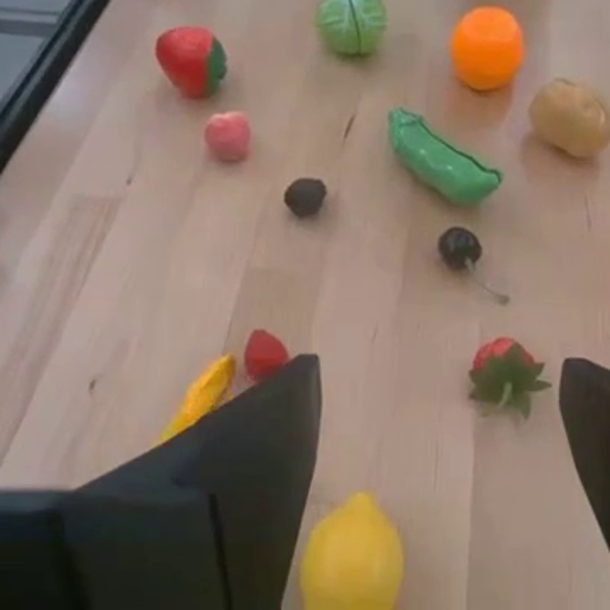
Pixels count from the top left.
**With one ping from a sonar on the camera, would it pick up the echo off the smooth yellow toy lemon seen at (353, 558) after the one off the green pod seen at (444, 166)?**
no

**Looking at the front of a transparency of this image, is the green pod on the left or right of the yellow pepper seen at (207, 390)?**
right

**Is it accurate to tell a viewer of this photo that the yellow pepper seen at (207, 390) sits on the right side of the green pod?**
no

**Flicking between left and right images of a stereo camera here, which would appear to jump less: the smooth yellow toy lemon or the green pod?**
the green pod

